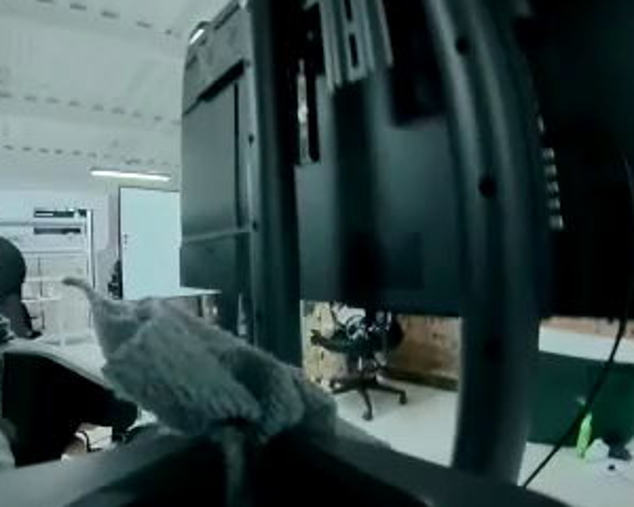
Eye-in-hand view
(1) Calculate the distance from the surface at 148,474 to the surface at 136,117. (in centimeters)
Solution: 417.6 cm
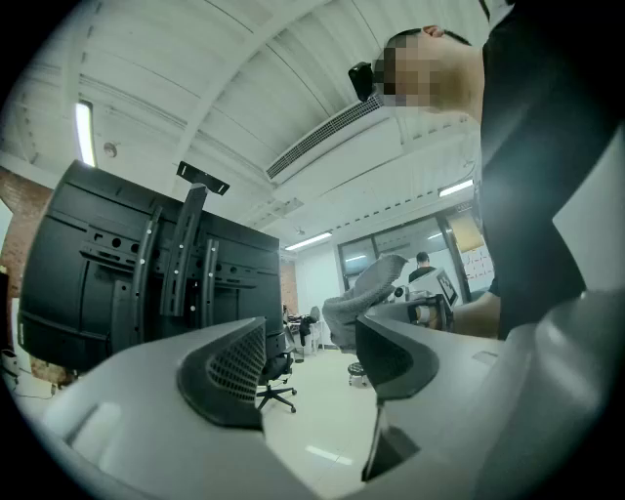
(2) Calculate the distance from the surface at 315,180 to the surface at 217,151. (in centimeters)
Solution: 124.8 cm
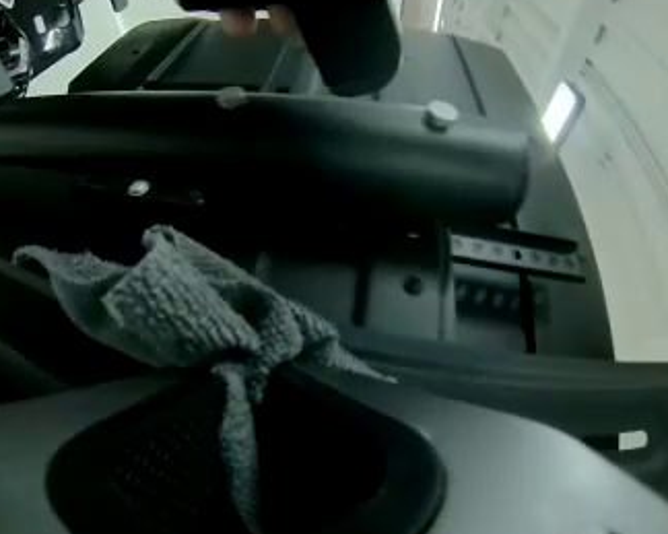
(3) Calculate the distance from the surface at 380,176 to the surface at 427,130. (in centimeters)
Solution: 2.7 cm
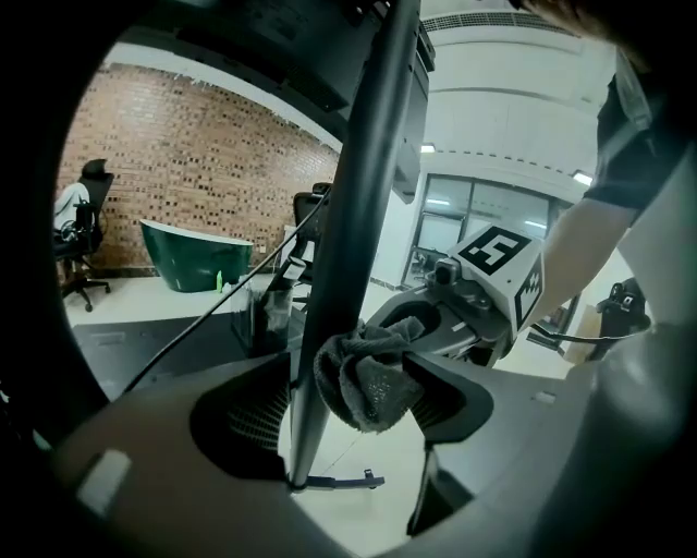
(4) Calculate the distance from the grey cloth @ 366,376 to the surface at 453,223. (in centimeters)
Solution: 367.9 cm
